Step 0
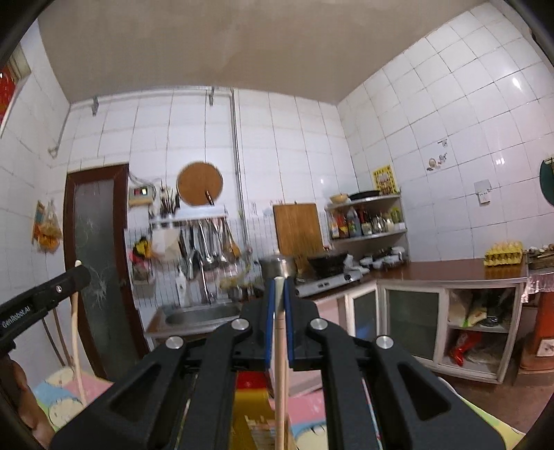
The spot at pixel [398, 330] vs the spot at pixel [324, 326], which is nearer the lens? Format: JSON {"answer": "spot at pixel [324, 326]"}
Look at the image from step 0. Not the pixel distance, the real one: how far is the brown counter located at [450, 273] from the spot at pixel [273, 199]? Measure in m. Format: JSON {"answer_m": 1.48}
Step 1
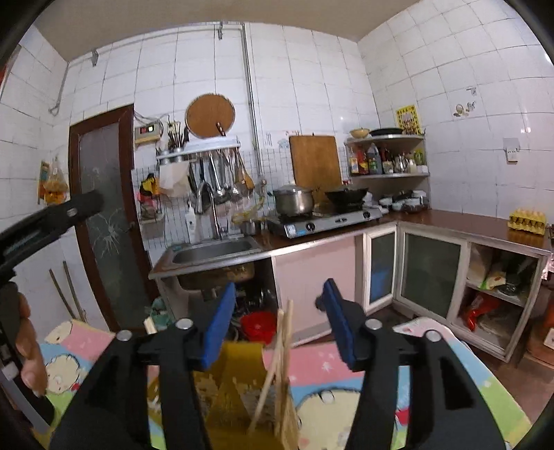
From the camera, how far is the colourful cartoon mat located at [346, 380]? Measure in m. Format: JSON {"answer_m": 0.25}
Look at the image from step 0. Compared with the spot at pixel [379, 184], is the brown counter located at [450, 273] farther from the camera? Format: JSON {"answer": false}
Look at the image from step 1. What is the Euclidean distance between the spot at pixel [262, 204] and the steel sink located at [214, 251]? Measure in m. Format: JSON {"answer_m": 0.54}
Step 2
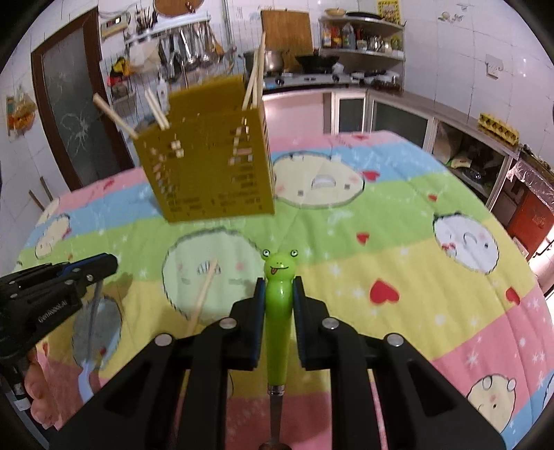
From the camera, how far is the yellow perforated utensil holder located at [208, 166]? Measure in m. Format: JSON {"answer_m": 0.22}
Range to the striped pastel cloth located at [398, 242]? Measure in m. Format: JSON {"answer_m": 0.19}
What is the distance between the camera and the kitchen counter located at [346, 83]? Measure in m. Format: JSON {"answer_m": 1.20}
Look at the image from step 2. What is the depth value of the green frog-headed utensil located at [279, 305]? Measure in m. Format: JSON {"answer_m": 0.10}
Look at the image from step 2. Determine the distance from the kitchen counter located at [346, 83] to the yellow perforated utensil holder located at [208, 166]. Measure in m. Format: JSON {"answer_m": 1.49}
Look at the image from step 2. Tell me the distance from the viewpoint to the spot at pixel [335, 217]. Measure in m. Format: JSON {"answer_m": 0.23}
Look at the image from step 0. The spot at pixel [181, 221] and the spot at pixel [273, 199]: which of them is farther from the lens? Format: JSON {"answer": "spot at pixel [273, 199]"}
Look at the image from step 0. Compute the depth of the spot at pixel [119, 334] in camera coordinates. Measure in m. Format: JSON {"answer_m": 1.16}
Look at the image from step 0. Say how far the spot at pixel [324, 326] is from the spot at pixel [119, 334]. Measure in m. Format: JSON {"answer_m": 1.83}
